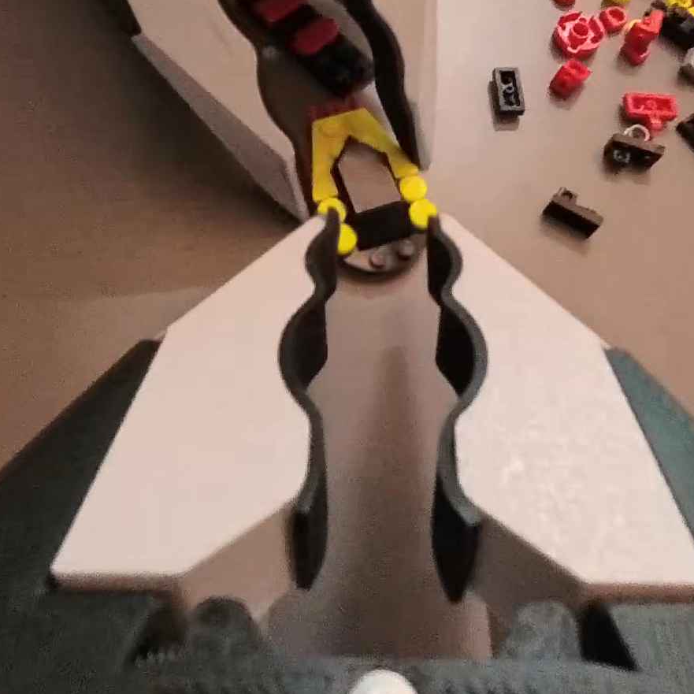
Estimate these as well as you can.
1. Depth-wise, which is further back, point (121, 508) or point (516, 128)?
Point (516, 128).
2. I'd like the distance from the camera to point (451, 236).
119 millimeters.
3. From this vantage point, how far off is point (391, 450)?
168 millimeters.
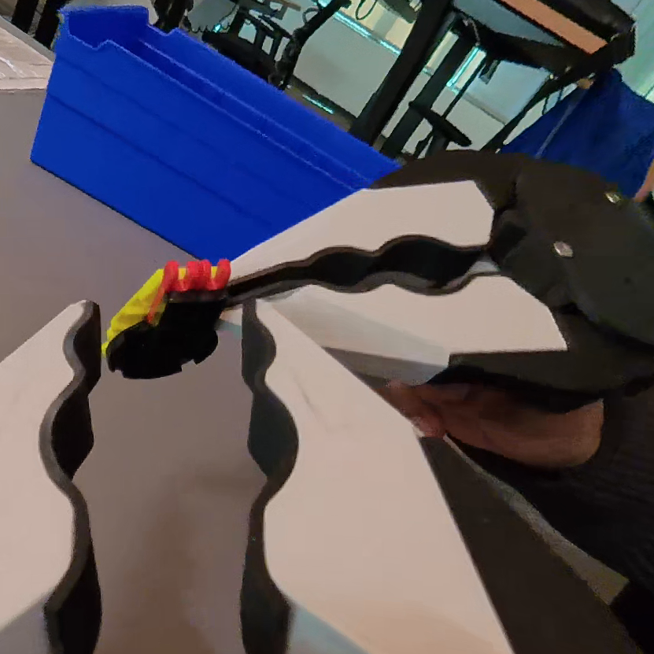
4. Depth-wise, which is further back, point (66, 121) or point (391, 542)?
Point (66, 121).
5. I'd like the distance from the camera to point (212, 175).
433 millimeters.
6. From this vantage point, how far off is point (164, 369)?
165 millimeters.
